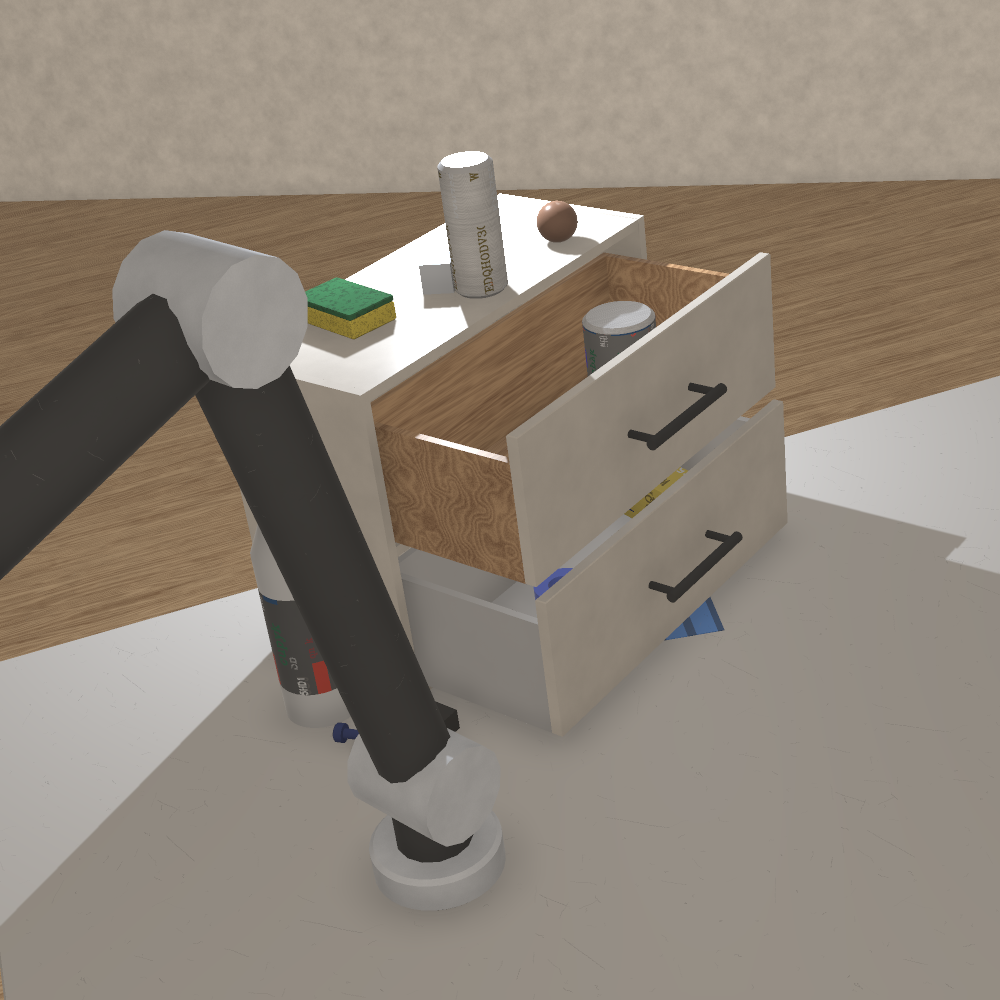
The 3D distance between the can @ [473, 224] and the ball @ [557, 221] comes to 0.5 ft.
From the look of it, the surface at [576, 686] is 5.1 ft from the camera.
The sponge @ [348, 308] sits 5.2 ft from the camera.
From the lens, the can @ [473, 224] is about 5.2 ft away.
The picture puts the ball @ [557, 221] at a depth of 5.6 ft.
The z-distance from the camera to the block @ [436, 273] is 5.4 ft.
